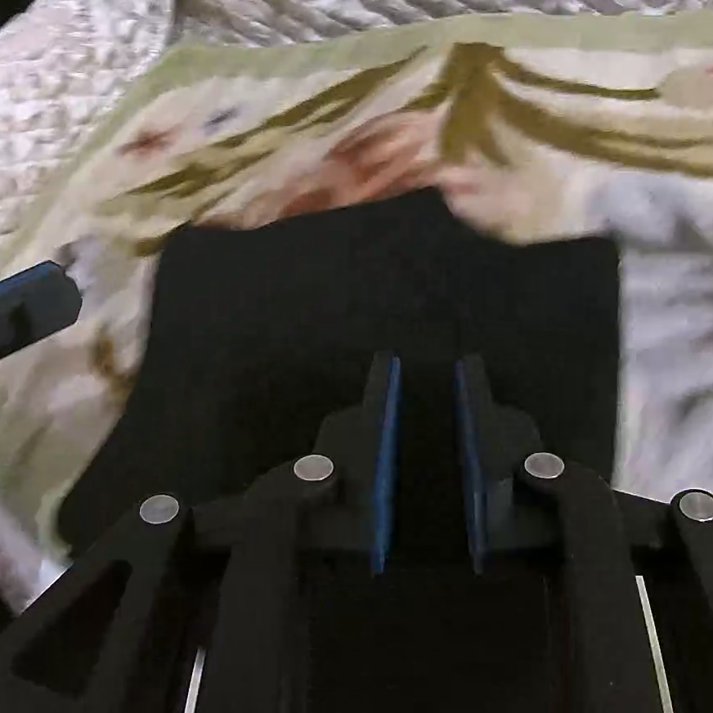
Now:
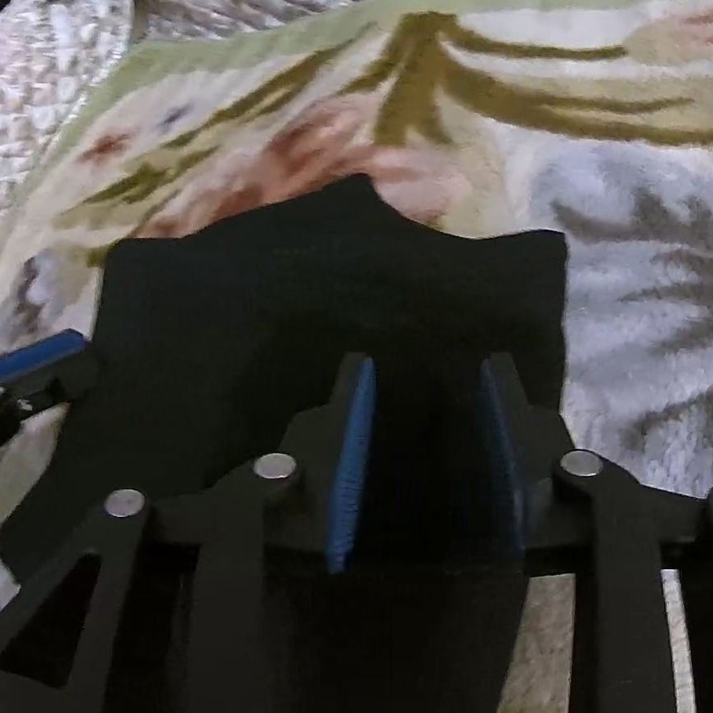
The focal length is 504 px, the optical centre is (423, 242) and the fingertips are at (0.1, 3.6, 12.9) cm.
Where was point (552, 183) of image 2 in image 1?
[603, 205]
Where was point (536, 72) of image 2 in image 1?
[582, 107]
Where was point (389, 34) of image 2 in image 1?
[443, 60]
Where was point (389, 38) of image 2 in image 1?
[444, 63]
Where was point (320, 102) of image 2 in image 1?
[382, 117]
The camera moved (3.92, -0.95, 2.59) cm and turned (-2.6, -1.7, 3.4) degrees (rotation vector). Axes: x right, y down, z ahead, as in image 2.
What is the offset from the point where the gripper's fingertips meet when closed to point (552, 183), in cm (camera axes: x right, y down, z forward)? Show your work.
In image 1: (603, 205)
Lens distortion: too large to triangulate
Depth ≈ 20.4 cm
Right of the camera ≈ 5.4 cm
Down from the camera ≈ -2.5 cm
From the fingertips = (right, down, depth) − fingertips = (5.4, -2.5, 20.4) − (0.1, 3.6, 12.9) = (5.3, -6.1, 7.5) cm
Between the fingers? no
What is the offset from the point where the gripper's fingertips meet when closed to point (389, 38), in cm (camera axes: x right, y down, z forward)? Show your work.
In image 1: (444, 63)
Lens distortion: small
Without the rotation = (444, 63) rotated by (2.6, 1.7, -3.4) degrees = (448, 35)
Shift in x = 448 − 389 = 59 px
Pixels from centre = 448 − 423 = 25 px
Depth = (focal length × move right − pixels from centre × move ahead) / shift = (504 × 3.92 − 25 × 2.59) / 59 = (1975.68 − 64.75) / 59 = 1910.93 / 59 = 32.4 cm
Right of the camera ≈ -2.3 cm
Down from the camera ≈ -14.0 cm
From the fingertips = (right, down, depth) − fingertips = (-2.3, -14.0, 32.4) − (0.1, 3.6, 12.9) = (-2.4, -17.6, 19.5) cm
Between the fingers? no
